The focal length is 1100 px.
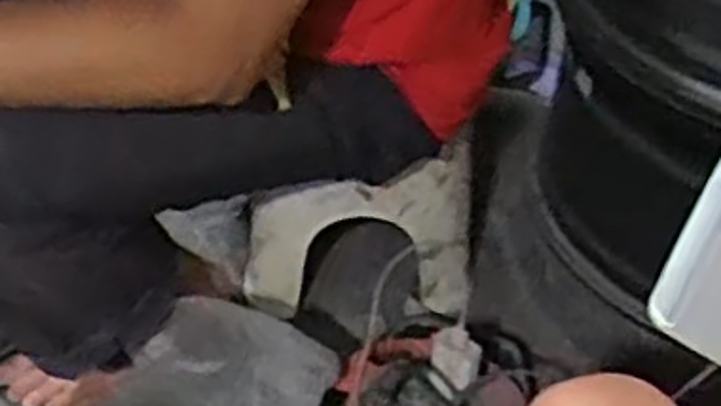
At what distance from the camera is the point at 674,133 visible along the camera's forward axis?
984 mm

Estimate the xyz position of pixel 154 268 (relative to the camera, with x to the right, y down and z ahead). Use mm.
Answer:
(-177, 56, 959)

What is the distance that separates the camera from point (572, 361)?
1.082 m

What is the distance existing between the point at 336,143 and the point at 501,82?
562 millimetres

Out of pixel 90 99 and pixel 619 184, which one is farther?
pixel 619 184

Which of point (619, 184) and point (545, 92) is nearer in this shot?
point (619, 184)

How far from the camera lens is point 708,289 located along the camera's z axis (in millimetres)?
700

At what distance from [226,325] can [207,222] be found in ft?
0.860

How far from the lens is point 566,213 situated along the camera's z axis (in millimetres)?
1189

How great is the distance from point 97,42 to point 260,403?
0.373 meters

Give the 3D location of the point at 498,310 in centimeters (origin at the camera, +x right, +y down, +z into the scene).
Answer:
(14.1, 10.9, 112.0)

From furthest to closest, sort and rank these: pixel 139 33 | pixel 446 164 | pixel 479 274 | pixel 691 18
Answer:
pixel 479 274 > pixel 446 164 > pixel 691 18 > pixel 139 33

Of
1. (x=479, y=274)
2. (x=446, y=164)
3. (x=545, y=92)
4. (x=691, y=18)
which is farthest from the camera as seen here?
(x=545, y=92)

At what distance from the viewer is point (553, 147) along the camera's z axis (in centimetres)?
120.1

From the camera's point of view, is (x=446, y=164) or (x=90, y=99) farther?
(x=446, y=164)

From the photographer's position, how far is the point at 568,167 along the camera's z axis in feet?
3.854

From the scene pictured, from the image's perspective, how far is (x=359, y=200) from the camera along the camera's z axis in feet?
3.426

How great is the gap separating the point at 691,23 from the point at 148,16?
1.562ft

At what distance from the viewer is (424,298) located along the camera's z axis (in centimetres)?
112.7

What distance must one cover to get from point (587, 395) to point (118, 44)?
1.171 feet

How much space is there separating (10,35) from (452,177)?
0.455m

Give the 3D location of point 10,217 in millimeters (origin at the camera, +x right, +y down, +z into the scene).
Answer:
(-231, 9, 738)

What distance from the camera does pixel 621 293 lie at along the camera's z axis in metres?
1.120
